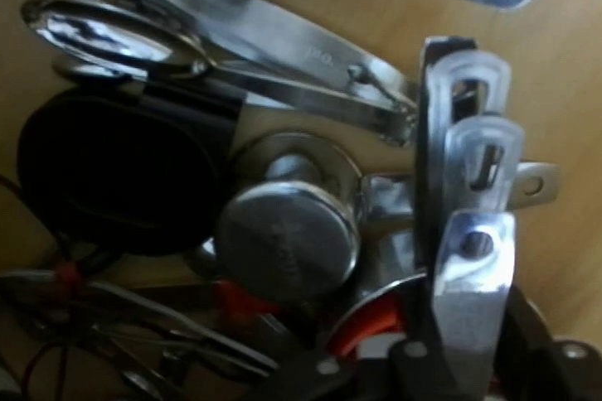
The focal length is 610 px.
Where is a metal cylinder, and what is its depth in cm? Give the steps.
Position in the image: (287, 239)
Endpoints: (287, 132), (287, 301)
Apparent size = 301 − 132 = 169 px
Physical size ≈ 5.6 cm
Depth = focal length × physical size ÷ apparent size = 610 × 5.6 ÷ 169 = 20.2 cm
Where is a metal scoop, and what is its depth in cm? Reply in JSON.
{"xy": [113, 36], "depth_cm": 17.2}
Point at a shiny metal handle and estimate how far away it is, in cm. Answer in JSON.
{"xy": [473, 260], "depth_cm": 15.7}
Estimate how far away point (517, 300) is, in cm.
15.6
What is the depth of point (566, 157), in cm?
21.2
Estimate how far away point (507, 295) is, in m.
0.160
